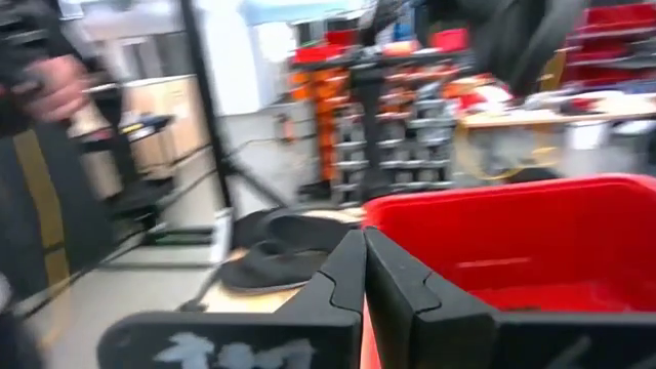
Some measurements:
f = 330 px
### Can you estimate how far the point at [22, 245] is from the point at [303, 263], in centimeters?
226.0 cm

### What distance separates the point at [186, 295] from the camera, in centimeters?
205.1 cm

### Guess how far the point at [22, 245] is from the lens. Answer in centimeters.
202.3 cm

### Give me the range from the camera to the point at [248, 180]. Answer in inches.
31.7 in

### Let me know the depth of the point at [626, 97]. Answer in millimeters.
2539 mm

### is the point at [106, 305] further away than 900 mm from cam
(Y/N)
Y

